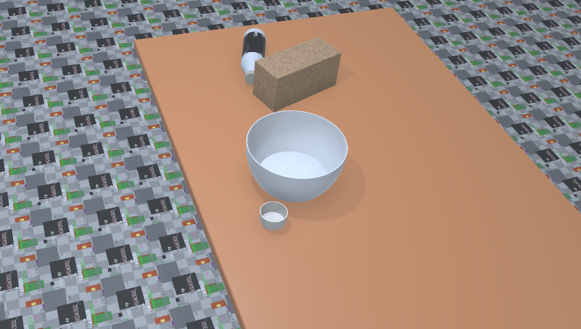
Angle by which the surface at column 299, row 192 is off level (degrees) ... 77°
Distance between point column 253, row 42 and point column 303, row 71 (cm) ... 18cm
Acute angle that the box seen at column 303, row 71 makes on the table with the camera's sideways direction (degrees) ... 40°
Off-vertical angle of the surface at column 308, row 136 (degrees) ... 18°
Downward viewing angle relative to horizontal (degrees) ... 43°
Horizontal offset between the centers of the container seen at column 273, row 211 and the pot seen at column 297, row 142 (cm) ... 13cm
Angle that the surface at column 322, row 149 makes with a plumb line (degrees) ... 24°
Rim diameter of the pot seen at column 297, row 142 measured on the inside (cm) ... 19cm
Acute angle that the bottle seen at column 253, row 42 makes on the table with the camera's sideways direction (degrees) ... 90°
